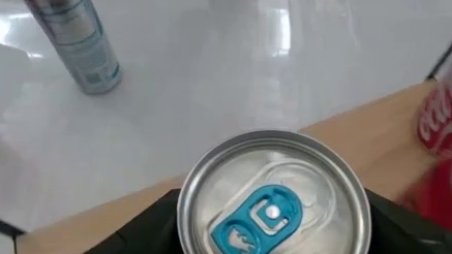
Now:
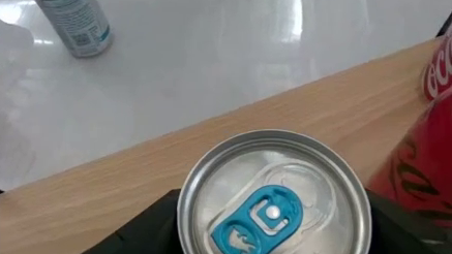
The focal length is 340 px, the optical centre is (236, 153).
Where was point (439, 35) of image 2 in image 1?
[429, 78]
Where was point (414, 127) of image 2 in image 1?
[414, 185]
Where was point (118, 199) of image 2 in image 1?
hidden
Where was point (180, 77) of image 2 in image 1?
[188, 115]
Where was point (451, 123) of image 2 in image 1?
[448, 187]
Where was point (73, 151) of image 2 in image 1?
[87, 187]
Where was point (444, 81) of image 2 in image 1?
[435, 127]
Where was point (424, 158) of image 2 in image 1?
[425, 216]
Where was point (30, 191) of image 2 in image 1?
[53, 232]
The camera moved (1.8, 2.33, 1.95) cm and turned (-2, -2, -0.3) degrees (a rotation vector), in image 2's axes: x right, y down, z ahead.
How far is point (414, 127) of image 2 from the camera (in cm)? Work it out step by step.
In image 1: (414, 185)
Lens distortion: small
With the camera's turn undone = (414, 185) rotated by (2, 2, 0.3) degrees = (429, 175)
Parallax in y = 175 − 127 = 48 px
Pixels from centre = 175 − 153 = 22 px
Depth = (focal length × move down − pixels from centre × move ahead) / parallax = (340 × 2.33 − 22 × 1.95) / 48 = (792.2 − 42.9) / 48 = 749.3 / 48 = 15.6 cm
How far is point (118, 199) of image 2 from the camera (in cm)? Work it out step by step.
In image 1: hidden, so can't triangulate
Depth ≈ 23.8 cm
